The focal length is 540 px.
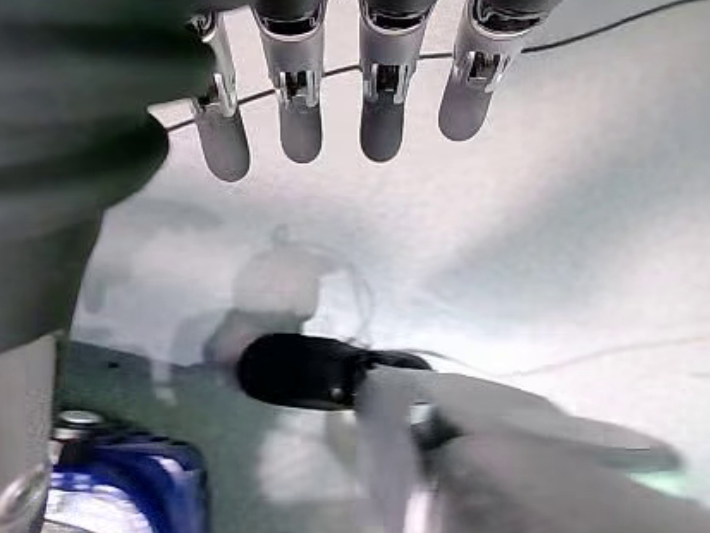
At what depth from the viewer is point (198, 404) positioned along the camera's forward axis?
0.542 metres

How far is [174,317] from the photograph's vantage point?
1.797 ft

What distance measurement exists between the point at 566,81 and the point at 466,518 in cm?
55.0

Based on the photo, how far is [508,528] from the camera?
0.495ft

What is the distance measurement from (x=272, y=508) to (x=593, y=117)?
0.534 metres

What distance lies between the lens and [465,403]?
0.916ft

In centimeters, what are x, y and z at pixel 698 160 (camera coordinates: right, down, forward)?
(37.8, -11.6, 62.1)

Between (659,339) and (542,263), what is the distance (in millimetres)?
149

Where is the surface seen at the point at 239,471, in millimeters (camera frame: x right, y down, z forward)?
(-115, 205, 533)

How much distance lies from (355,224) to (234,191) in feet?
0.429

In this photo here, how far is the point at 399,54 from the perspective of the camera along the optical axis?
0.138m

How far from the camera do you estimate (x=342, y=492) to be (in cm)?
54.1

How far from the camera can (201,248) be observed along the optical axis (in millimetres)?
554

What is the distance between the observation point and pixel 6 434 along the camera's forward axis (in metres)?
0.066

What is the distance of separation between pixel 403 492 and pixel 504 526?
96 mm

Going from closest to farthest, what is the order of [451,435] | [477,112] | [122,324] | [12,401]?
1. [12,401]
2. [477,112]
3. [451,435]
4. [122,324]

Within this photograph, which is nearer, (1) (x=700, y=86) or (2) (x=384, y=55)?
(2) (x=384, y=55)

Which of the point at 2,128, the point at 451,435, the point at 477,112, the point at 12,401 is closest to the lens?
the point at 2,128

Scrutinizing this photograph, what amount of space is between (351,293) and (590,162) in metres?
0.297

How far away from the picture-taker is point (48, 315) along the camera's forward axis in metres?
0.061

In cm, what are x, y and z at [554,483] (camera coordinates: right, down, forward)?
(5.8, 6.3, 16.0)

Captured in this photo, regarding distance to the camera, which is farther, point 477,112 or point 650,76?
point 650,76
